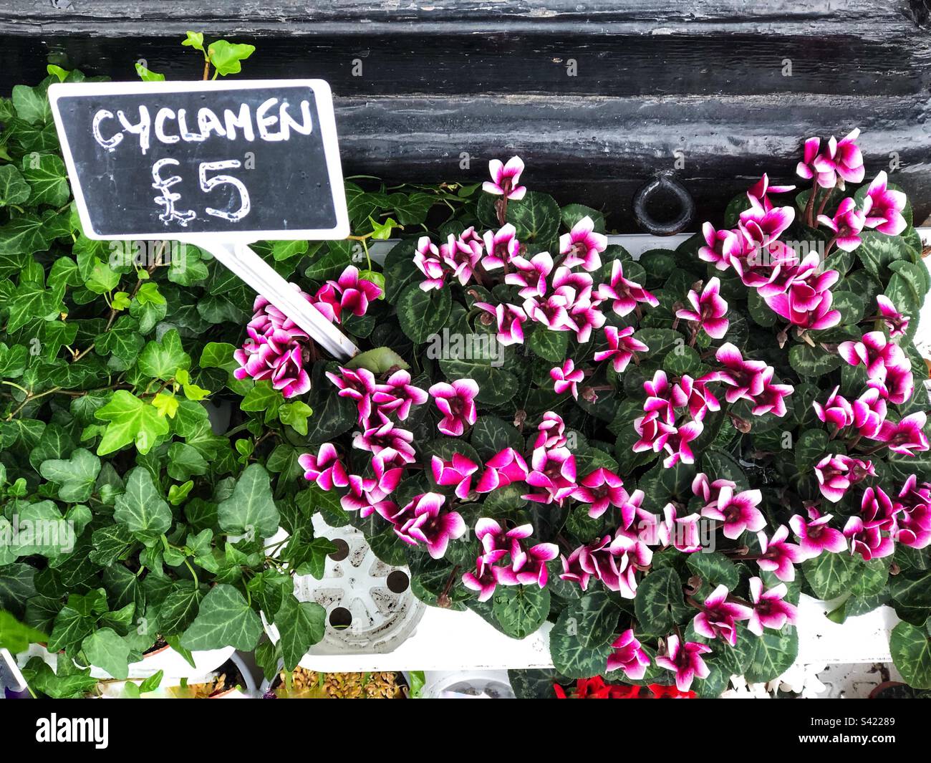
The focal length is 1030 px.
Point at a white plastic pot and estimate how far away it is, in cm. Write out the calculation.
Pixel: (356, 600)
Edges: (316, 514), (387, 669)
Size in pixels = √((387 − 316)² + (669 − 514)²) = 170 px
Actual size ≈ 11.9 cm
Depth = focal length × actual size / size in pixels = 1030 × 11.9 / 170 = 72.1 cm
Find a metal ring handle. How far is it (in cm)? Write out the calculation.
Pixel: (662, 188)
Edges: (663, 235), (664, 173)
Size in pixels = √((664 − 663)² + (235 − 173)²) = 62 px
Actual size ≈ 4.7 cm
Depth = focal length × actual size / size in pixels = 1030 × 4.7 / 62 = 78.1 cm
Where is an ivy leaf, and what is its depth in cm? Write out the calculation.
Pixel: (223, 622)
Edges: (180, 639), (254, 612)
Size in pixels = √((254 − 180)² + (639 − 612)²) = 79 px
Actual size ≈ 4.5 cm
Depth = focal length × actual size / size in pixels = 1030 × 4.5 / 79 = 58.7 cm
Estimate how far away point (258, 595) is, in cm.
60.4
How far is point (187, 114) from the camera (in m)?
0.49
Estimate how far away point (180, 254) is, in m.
0.63
